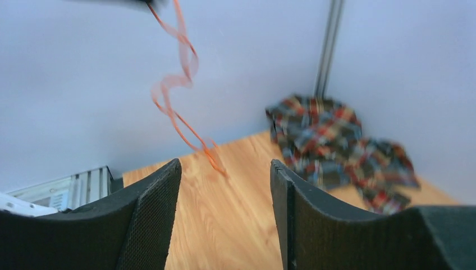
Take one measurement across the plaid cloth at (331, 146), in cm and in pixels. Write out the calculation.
Real size ≈ 44.5 cm
Edge pixels: (276, 105), (407, 204)
Size in pixels = √((407 - 276)² + (204 - 105)²) = 164 px
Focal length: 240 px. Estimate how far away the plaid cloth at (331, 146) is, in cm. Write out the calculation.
Distance = focal length × real size / size in pixels = 240 × 44.5 / 164 = 65.1 cm
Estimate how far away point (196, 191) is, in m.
0.603
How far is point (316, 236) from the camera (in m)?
0.065
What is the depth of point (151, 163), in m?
0.742
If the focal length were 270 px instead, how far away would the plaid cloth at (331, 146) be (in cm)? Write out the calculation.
Distance = focal length × real size / size in pixels = 270 × 44.5 / 164 = 73.3 cm
